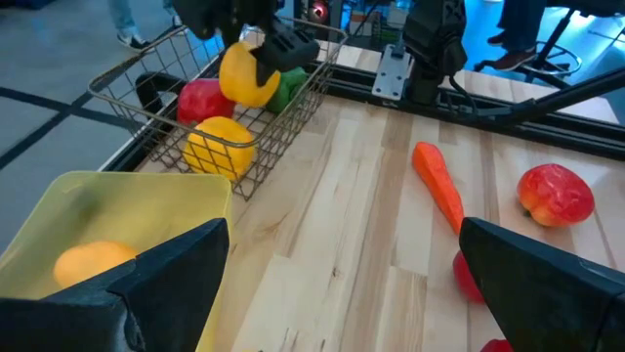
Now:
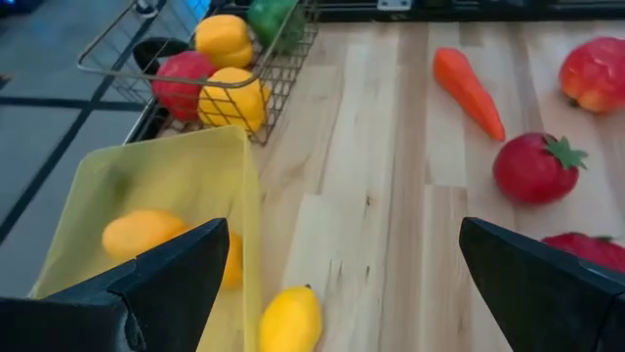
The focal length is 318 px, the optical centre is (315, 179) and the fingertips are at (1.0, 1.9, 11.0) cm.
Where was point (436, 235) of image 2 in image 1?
[393, 318]
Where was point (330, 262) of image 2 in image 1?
[287, 330]
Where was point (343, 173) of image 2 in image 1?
[315, 239]
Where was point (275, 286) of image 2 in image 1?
[228, 347]
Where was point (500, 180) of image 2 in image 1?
[458, 275]
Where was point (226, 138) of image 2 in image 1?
[211, 186]
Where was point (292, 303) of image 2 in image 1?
out of view
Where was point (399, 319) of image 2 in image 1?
out of view
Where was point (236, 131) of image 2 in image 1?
[223, 182]
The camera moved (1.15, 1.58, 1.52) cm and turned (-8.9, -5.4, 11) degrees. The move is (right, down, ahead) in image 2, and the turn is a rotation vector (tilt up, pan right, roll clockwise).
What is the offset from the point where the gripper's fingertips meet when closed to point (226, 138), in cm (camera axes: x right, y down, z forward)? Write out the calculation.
In image 1: (211, 186)
Lens distortion: small
With the camera's turn undone = (211, 186) rotated by (8.9, 5.4, -11) degrees = (241, 154)
Parallax in y = 154 - 138 = 16 px
Pixels from centre = 154 - 179 = -25 px
Depth = (focal length × move down - pixels from centre × move ahead) / parallax = (318 × 1.58 - (-25) × 1.52) / 16 = (502.44 - (-38)) / 16 = 540.44 / 16 = 33.8 cm
Right of the camera = (x - centre x) × depth / focal length = (226 - 315) × 33.8 / 318 = -9.5 cm
Down from the camera = (y - centre y) × depth / focal length = (138 - 179) × 33.8 / 318 = -4.4 cm
From the fingertips = (right, down, depth) - fingertips = (-9.5, -4.4, 33.8) - (1.0, 1.9, 11.0) = (-10.5, -6.3, 22.8) cm
Would closing now pinch that exact spot? no
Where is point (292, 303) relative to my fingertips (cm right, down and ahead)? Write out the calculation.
In image 1: out of view, so can't triangulate
Estimated depth ≈ 26.4 cm
Right of the camera = (x - centre x) × depth / focal length = (292 - 315) × 26.4 / 318 = -1.9 cm
Down from the camera = (y - centre y) × depth / focal length = (303 - 179) × 26.4 / 318 = 10.3 cm
From the fingertips = (right, down, depth) - fingertips = (-1.9, 10.3, 26.4) - (1.0, 1.9, 11.0) = (-2.9, 8.4, 15.4) cm
Would closing now pinch that exact spot? no
